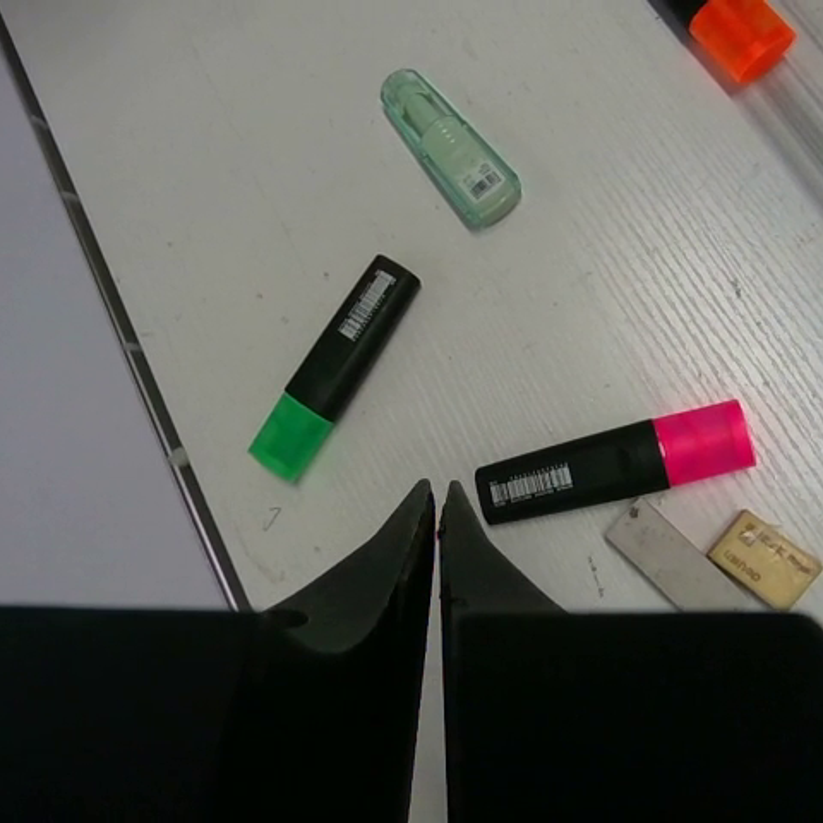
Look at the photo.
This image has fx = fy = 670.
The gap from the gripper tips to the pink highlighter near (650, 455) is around 125 millimetres.
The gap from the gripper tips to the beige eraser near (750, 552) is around 145 millimetres.
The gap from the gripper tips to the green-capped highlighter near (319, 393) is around 153 millimetres.
